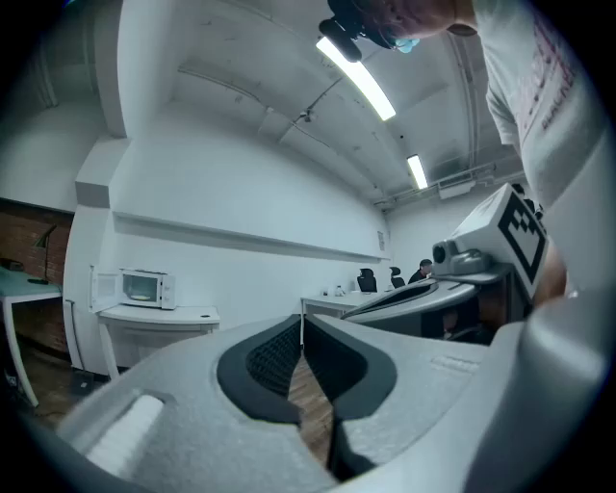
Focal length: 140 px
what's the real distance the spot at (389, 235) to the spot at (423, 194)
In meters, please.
1.649 m
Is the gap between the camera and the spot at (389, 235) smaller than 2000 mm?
no
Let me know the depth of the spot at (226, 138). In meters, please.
1.406 m
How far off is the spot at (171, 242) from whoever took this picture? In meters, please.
1.063 m
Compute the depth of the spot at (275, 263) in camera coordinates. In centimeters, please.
175.4 cm
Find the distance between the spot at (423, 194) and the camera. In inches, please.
140.4 in
